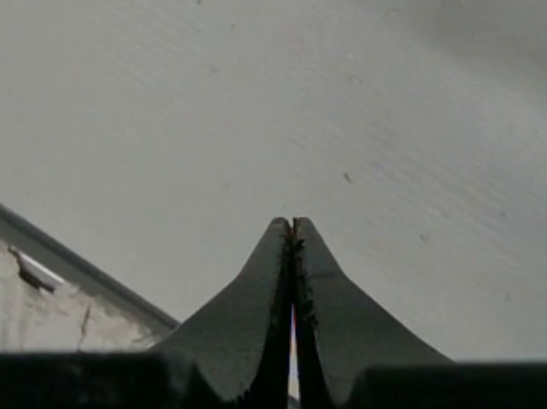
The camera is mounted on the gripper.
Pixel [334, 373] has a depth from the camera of 0.076 m.
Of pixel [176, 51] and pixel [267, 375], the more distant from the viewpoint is pixel [176, 51].
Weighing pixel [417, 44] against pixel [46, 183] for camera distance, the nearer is pixel [417, 44].
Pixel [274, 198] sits 0.254 m from the camera.
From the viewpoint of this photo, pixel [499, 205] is 0.216 m away.
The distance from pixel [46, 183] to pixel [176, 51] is 0.100 m.
